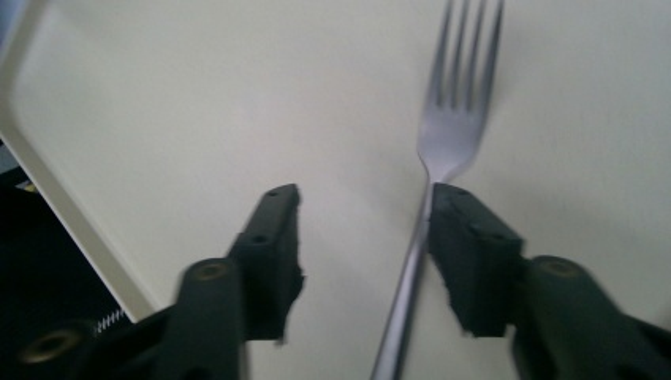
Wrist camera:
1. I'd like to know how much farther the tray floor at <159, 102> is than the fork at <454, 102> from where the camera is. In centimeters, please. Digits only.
6.4
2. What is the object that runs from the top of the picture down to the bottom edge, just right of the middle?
It is a silver metal fork.
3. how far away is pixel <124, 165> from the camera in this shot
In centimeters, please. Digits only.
21.8
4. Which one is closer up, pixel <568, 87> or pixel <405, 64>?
pixel <568, 87>
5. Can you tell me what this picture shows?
A robot gripper's two dark fingers are over a pale, tray-like surface with a raised rim, with a metal fork lying on it by the right finger.
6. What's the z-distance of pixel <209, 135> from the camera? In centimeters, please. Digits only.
19.3
